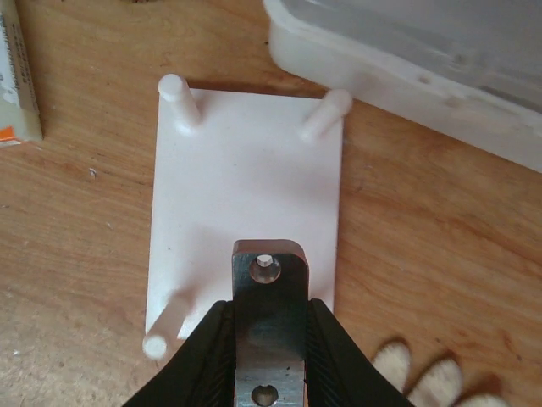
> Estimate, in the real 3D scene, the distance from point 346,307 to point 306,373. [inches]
Around 6.0 in
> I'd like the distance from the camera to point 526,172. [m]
Around 0.247 m
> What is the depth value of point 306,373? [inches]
Around 3.6 in
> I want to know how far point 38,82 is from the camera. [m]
Around 0.216 m
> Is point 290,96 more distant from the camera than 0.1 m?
Yes
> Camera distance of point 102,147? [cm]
Around 22.0 cm
